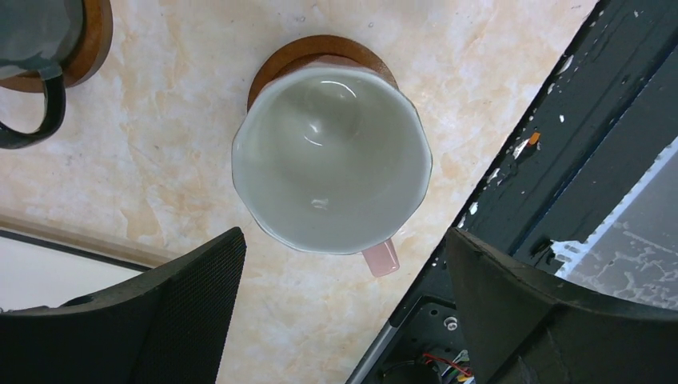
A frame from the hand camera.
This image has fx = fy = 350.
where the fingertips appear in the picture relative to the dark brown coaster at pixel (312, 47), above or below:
below
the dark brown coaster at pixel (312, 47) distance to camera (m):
0.225
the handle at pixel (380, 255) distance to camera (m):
0.305
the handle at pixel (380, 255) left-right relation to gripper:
right
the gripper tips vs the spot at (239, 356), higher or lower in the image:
higher
